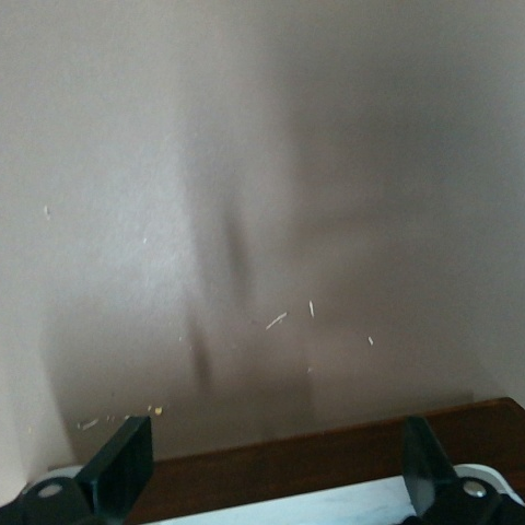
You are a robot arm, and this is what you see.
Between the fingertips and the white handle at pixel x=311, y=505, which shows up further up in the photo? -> the fingertips
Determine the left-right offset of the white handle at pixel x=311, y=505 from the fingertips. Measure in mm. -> 14 to the right
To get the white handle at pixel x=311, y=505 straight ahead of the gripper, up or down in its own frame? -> down
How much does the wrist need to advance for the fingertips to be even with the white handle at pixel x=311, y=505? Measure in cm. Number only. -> 5.1
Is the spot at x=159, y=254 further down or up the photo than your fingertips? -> up
